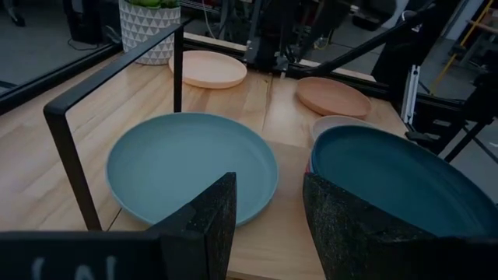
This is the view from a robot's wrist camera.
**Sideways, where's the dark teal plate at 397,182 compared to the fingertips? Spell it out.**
Right: seventeen centimetres

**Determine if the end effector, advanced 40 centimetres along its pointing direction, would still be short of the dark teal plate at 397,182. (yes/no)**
No

